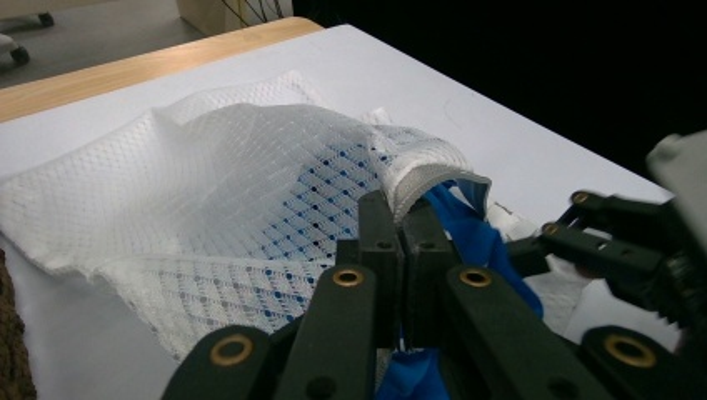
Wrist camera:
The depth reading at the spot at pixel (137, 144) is 11.5 inches.
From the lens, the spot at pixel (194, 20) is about 67.6 inches away.
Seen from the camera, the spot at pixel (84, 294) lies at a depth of 8.1 inches.
